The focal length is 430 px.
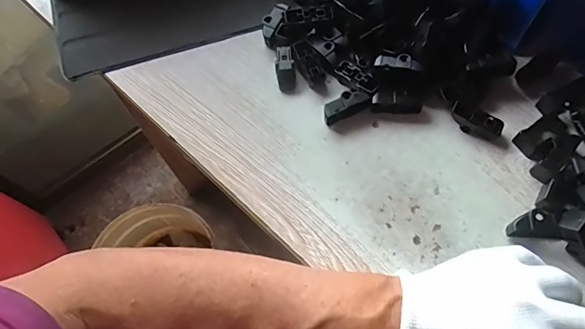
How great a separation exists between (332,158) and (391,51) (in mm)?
114

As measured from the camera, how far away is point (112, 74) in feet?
1.44

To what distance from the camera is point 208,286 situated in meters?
0.29

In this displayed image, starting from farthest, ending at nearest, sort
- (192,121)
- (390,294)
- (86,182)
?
(86,182) → (192,121) → (390,294)

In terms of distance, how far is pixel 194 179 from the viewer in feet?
3.89

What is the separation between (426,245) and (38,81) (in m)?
1.21

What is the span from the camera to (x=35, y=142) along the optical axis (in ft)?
3.94

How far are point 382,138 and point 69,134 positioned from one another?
110.5 centimetres

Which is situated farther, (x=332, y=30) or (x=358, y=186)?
(x=332, y=30)

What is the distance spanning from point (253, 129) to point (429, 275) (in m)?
0.20

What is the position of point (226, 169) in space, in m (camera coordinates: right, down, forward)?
(-0.060, 0.004, 0.394)

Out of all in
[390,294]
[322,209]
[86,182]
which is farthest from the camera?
[86,182]

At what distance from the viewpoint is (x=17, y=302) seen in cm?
26.0

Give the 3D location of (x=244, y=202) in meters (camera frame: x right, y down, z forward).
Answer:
(-0.042, 0.033, 0.381)

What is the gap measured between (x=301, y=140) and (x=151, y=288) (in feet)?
0.60

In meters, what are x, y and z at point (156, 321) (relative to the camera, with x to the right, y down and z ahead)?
(-0.086, 0.100, 0.282)

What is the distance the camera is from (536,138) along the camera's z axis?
0.38 m

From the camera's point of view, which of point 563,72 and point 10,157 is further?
point 10,157

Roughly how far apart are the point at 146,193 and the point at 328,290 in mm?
1009

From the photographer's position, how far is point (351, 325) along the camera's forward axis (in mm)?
284

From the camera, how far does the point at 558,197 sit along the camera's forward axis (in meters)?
0.35

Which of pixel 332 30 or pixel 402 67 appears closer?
pixel 402 67

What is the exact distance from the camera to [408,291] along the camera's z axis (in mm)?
297
